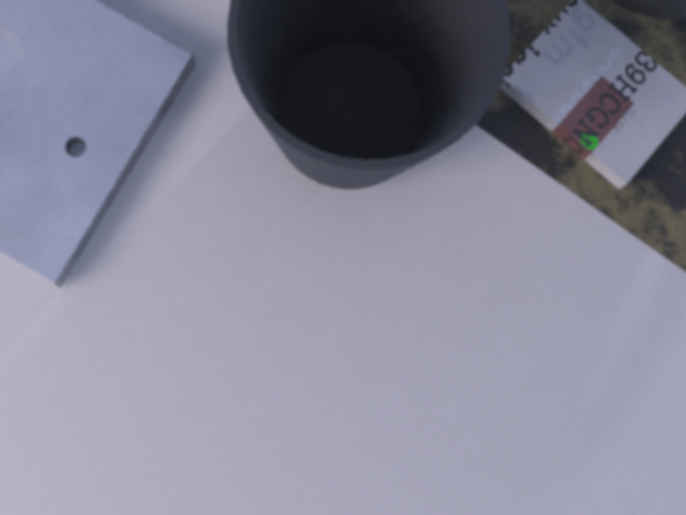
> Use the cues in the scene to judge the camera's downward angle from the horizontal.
Roughly 81°.
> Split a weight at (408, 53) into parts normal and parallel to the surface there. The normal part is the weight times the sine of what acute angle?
Roughly 9°.
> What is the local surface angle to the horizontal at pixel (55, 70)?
Roughly 0°.
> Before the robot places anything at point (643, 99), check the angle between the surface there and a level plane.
Roughly 11°.
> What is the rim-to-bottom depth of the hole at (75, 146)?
Roughly 0.3 in.
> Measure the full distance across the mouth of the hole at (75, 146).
Roughly 0.3 in.
